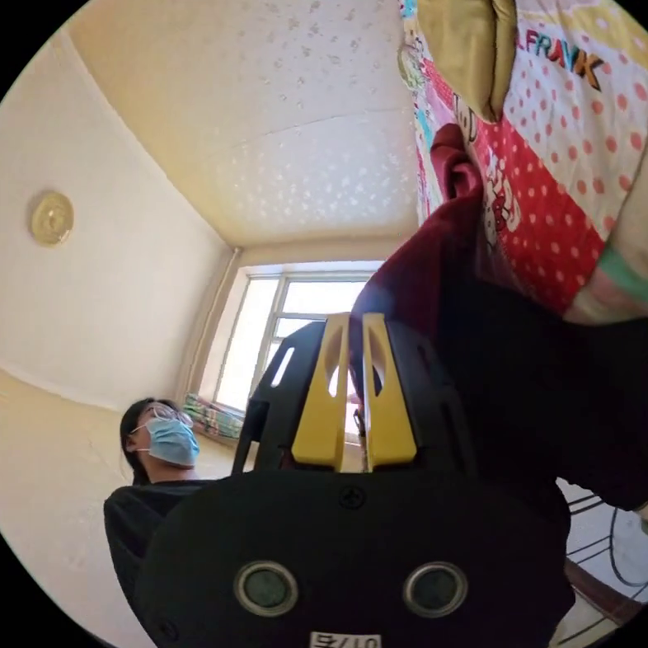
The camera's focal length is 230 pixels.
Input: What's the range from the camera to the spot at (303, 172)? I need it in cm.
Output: 184.8 centimeters.
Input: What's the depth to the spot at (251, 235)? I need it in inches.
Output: Close to 112.6 inches.
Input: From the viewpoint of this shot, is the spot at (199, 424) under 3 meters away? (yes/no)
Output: Yes
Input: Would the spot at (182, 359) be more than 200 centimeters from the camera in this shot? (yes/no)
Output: Yes
